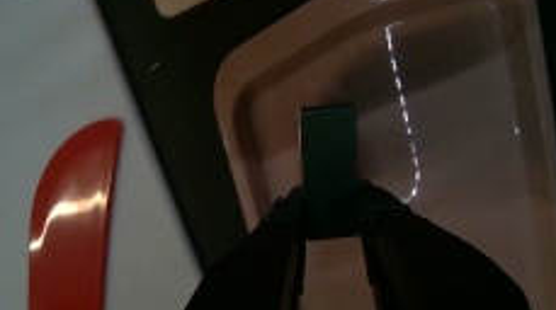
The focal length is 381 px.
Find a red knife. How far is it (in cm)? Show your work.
Location: (73, 238)
Edges: (29, 289), (102, 295)
Size in pixels = √((102 - 29)² + (295 - 289)²) = 73 px
Physical size ≈ 3.9 cm
Depth = focal length · physical size / size in pixels = 381 · 3.9 / 73 = 20.4 cm
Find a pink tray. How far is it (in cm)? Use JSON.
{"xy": [484, 68], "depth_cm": 17.9}
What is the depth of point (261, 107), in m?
0.183
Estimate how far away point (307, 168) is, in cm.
13.2
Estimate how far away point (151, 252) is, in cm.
19.7
